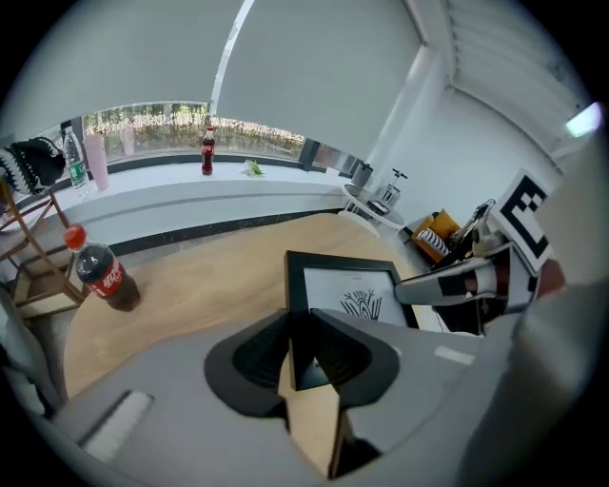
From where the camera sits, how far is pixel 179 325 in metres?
0.168

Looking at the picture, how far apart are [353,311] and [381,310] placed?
1.43 inches

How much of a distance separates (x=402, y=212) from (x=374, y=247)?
2469 mm

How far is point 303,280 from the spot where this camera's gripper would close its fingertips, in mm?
31

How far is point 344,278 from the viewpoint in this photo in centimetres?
14.9

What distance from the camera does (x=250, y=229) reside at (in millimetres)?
1066

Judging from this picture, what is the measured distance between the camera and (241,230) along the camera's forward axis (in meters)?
1.005

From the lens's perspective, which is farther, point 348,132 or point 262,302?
point 348,132

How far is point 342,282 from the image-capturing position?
0.479 feet

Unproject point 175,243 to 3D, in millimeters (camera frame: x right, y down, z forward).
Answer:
(-787, 15, 726)

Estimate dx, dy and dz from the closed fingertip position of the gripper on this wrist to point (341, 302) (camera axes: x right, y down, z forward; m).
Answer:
(0.031, 0.008, 0.025)

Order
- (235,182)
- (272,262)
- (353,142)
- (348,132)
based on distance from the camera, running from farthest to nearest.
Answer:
(353,142)
(348,132)
(235,182)
(272,262)

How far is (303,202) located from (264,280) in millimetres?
1008

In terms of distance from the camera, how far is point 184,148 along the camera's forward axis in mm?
672

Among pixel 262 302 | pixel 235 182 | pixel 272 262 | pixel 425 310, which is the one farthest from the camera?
pixel 235 182

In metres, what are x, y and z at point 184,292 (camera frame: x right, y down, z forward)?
(-0.211, 0.091, 0.207)

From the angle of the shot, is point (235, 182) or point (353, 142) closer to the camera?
point (235, 182)

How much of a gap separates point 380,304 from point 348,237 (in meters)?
0.405

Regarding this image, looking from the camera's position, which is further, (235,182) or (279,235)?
(235,182)

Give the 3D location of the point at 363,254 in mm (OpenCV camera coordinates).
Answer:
(213, 45, 477)

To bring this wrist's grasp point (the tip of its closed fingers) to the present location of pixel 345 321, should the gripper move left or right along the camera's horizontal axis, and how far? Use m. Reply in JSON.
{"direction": "right", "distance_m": 0.019}

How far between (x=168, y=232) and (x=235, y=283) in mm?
775

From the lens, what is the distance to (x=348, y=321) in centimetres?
8.2

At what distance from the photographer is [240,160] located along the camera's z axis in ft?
2.951

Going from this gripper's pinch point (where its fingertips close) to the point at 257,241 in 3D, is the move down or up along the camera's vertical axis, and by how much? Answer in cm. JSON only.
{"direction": "up", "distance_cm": 5.5}

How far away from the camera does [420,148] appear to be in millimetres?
1782

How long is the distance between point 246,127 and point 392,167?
194.0cm
